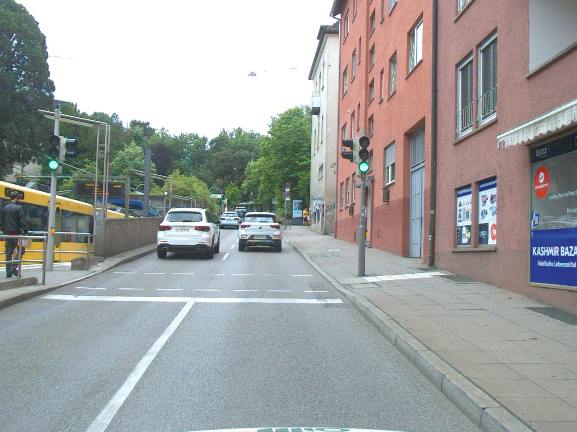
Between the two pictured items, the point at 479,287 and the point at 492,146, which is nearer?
the point at 479,287

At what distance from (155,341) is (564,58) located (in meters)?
7.06

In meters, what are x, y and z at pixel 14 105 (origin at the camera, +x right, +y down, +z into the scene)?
(-26.01, -10.01, 54.64)

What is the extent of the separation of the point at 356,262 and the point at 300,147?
45426 mm

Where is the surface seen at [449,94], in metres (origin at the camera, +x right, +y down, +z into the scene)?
(3.85, -2.77, 14.01)

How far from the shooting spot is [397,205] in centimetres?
1889

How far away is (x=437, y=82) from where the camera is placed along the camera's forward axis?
14846 mm

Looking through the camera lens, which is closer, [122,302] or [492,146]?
[122,302]

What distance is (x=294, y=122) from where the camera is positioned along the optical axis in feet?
200

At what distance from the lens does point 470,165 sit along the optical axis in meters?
12.6

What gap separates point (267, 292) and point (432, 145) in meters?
6.54

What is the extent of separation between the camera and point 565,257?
870cm

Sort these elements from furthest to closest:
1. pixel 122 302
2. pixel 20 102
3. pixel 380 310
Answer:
pixel 20 102 → pixel 122 302 → pixel 380 310

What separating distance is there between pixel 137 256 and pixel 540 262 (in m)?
12.6

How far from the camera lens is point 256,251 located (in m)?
23.2

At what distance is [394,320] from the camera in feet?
24.8

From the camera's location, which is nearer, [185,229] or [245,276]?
[245,276]

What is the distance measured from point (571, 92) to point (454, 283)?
4.08m

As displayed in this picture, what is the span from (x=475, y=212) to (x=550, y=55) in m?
3.46

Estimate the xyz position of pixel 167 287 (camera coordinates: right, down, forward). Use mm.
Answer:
(-2463, 1384, 11781)

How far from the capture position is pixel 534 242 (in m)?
9.57

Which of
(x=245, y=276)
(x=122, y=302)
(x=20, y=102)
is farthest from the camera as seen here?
(x=20, y=102)

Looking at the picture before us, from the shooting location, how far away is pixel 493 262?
1125 centimetres
